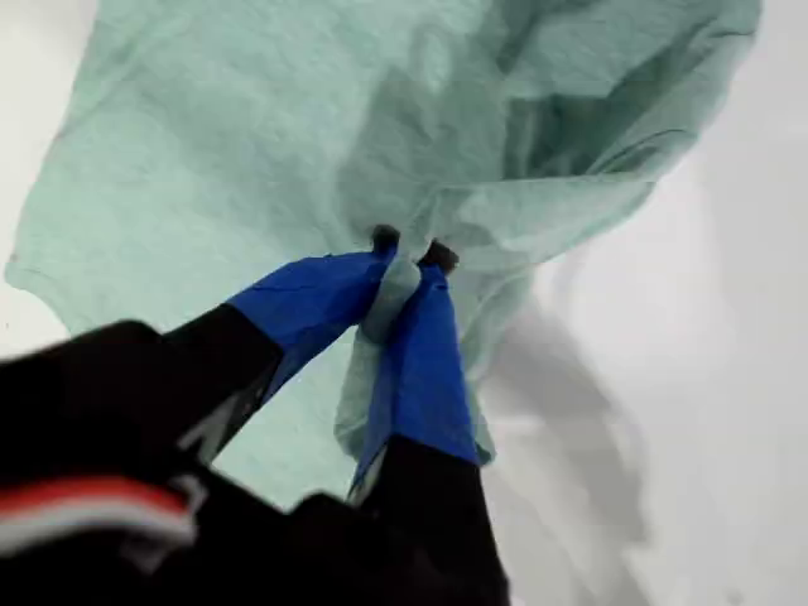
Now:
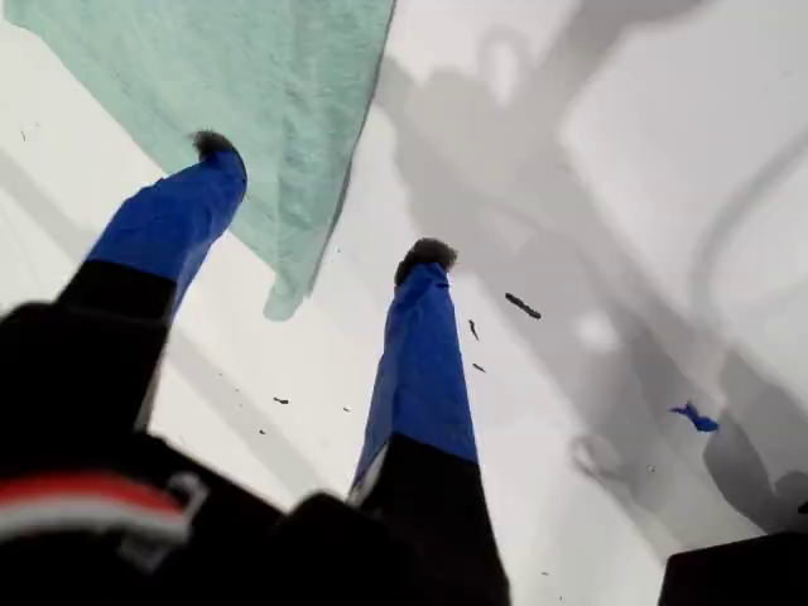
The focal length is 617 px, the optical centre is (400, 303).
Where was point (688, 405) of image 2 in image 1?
out of view
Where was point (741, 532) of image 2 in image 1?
out of view
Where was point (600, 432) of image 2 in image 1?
out of view
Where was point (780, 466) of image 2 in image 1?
out of view
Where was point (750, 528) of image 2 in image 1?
out of view
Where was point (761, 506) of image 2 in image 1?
out of view
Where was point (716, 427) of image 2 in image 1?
out of view
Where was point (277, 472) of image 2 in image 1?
out of view
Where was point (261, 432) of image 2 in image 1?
out of view
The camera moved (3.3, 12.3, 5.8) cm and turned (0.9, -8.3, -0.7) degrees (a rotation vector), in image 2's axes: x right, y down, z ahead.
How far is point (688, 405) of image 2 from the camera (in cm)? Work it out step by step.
In image 1: out of view, so can't triangulate
Depth ≈ 18.7 cm
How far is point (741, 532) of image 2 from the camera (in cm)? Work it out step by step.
In image 1: out of view, so can't triangulate
Depth ≈ 19.3 cm
